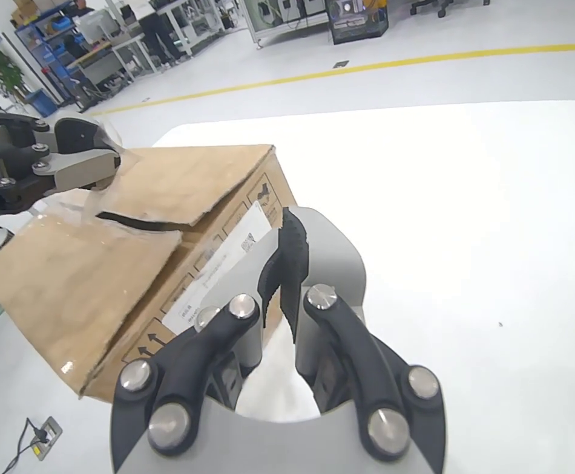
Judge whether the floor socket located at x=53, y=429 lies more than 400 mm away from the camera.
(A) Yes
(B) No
(A)
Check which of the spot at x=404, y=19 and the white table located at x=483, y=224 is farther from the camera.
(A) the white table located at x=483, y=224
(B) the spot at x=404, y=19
(B)
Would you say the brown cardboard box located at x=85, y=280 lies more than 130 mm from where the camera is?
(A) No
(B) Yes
(B)
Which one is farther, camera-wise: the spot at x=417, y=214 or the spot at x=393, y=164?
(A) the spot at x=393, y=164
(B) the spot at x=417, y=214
(A)
